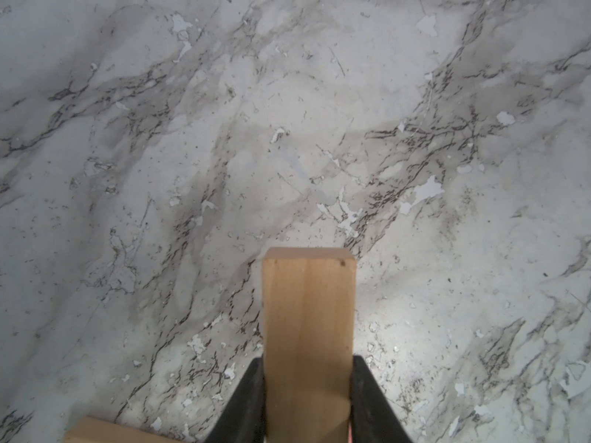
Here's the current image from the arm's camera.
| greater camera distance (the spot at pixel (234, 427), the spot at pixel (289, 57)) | The spot at pixel (289, 57) |
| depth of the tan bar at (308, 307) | 7.6 cm |
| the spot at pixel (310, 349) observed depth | 7.7 cm |
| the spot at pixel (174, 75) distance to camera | 16.1 cm |
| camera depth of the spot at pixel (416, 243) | 16.0 cm |
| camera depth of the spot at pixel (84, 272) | 15.1 cm |
